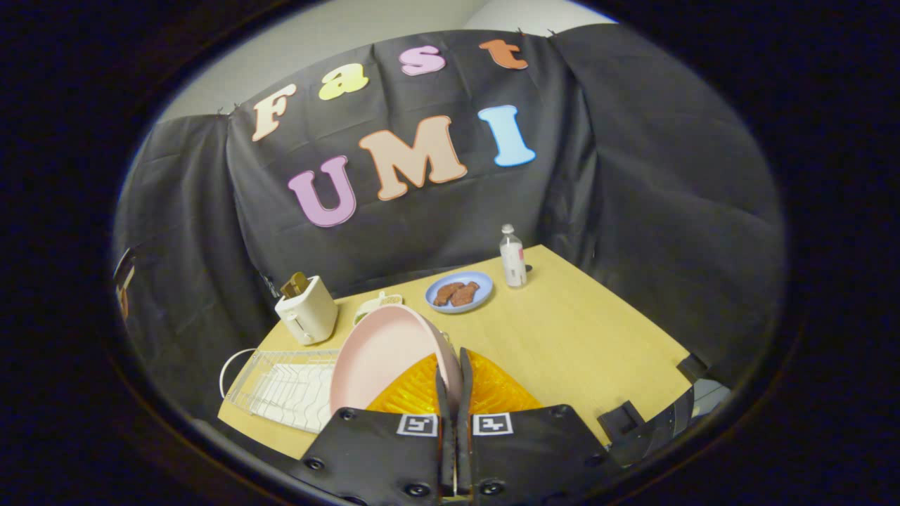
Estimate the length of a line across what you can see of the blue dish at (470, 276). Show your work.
Actual size ≈ 19.7 cm
Opposite edges: (427, 301), (492, 283)
Size in pixels = √((492 - 427)² + (301 - 283)²) = 67 px
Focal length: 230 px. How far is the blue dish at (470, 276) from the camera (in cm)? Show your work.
Distance = focal length · actual size / size in pixels = 230 · 19.7 / 67 = 67.6 cm
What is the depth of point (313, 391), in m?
0.37
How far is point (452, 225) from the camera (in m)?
0.89
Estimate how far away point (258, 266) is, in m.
0.83
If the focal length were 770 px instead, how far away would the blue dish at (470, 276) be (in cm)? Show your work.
Distance = focal length · actual size / size in pixels = 770 · 19.7 / 67 = 226.4 cm
